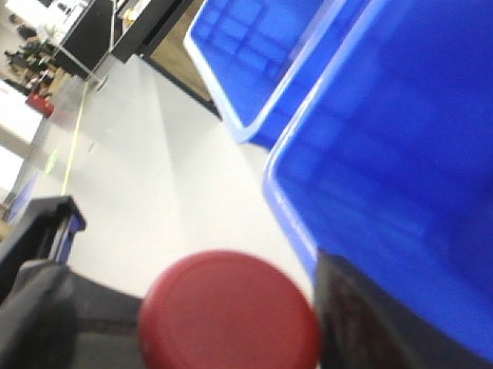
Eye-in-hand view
What about the blue supply bin at (395,168), within 20 inches of the jaw tips? Return a boolean.
Answer: true
Estimate the distance from the camera to the red button at (229,331). Report lengths in inches.
Answer: ~4 inches
